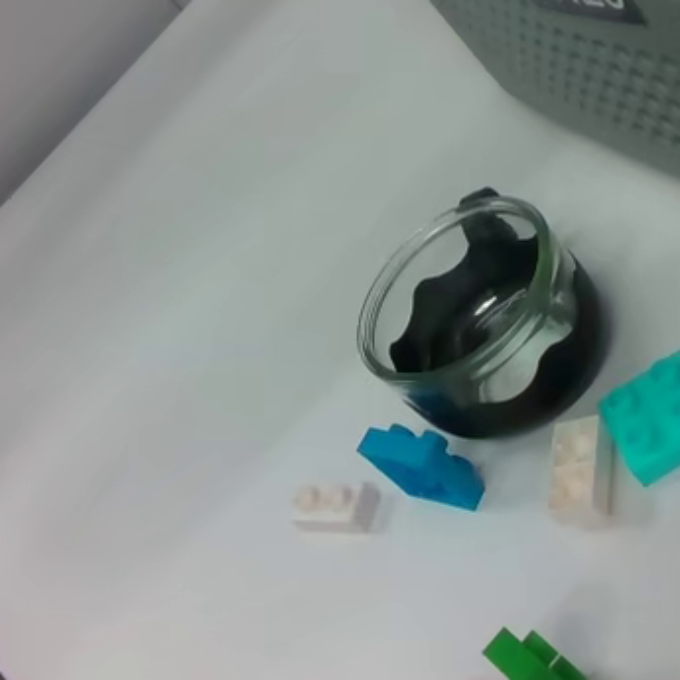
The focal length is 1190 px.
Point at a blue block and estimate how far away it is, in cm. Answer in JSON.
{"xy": [420, 464], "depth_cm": 38.3}
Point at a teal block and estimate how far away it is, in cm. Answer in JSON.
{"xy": [667, 418], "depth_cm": 35.7}
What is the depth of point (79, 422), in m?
0.584
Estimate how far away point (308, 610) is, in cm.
41.5
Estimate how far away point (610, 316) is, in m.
0.409
